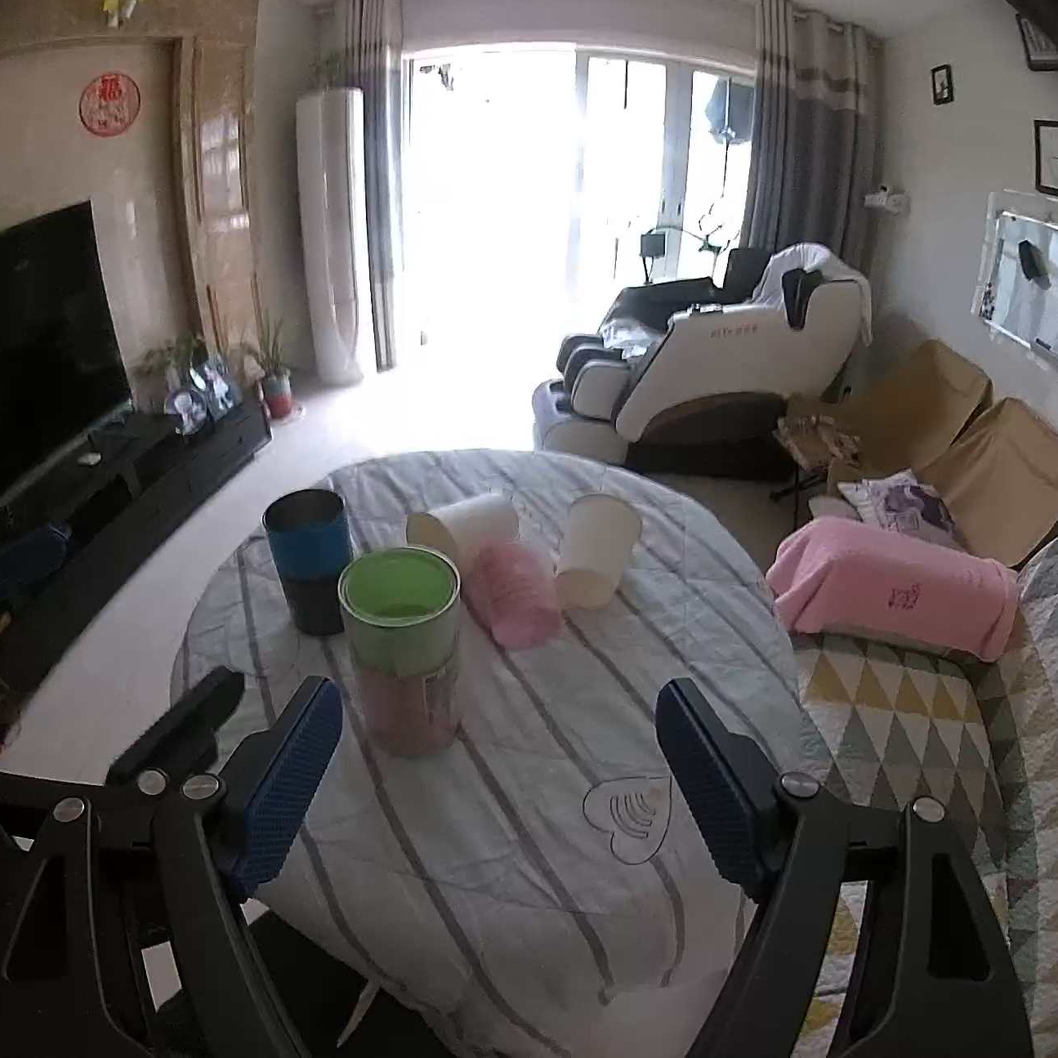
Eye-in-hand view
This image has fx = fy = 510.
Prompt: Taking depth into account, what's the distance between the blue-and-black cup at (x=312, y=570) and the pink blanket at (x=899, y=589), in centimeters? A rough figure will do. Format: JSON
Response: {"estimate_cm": 96}

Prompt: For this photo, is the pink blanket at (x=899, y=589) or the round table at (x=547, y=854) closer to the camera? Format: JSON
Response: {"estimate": "round table"}

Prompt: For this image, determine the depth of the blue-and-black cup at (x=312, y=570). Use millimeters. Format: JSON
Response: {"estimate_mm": 356}

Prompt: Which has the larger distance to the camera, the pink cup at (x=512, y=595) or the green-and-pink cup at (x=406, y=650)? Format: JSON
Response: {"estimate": "pink cup"}

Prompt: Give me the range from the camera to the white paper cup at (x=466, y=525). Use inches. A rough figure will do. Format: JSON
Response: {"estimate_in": 17}

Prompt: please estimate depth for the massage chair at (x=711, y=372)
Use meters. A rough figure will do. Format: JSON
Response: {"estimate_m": 1.58}

